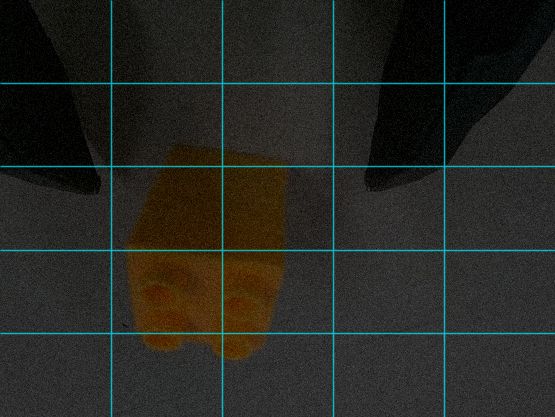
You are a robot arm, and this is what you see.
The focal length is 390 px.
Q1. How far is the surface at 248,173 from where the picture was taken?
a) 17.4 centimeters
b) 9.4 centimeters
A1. b

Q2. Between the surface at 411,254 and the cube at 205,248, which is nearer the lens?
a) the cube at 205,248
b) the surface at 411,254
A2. a

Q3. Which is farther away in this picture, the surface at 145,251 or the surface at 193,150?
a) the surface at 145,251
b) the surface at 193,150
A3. b

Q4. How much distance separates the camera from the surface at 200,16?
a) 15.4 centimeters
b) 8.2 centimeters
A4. b

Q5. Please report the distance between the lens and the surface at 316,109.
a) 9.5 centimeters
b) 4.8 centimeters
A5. a

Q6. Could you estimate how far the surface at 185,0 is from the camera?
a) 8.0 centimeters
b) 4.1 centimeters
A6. a

